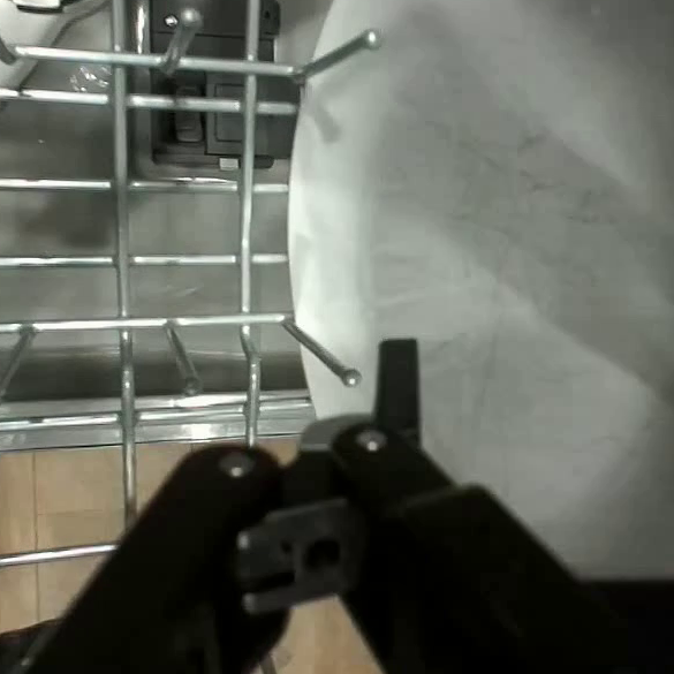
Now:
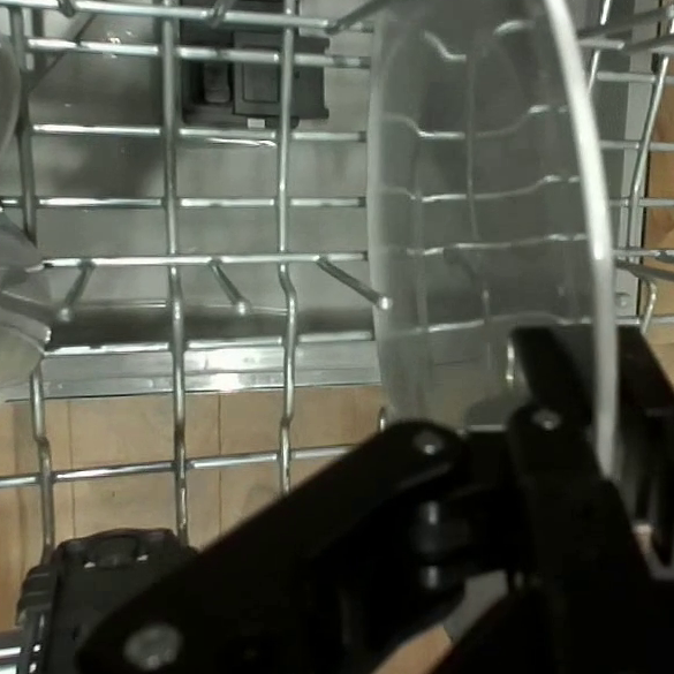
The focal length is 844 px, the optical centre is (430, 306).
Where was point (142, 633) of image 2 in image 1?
on the gripper
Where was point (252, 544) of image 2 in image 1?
on the gripper
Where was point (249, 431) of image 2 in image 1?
hidden
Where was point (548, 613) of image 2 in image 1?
on the gripper
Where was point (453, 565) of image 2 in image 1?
on the gripper
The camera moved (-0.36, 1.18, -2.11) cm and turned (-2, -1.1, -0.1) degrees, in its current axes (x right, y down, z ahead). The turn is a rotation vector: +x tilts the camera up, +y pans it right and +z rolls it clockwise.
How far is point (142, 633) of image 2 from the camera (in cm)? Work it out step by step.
Match in image 1: it moves with the camera, so can't triangulate
Depth by eye ≈ 8.5 cm
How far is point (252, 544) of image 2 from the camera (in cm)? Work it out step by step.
Match in image 1: it moves with the camera, so can't triangulate
Depth by eye ≈ 9.9 cm
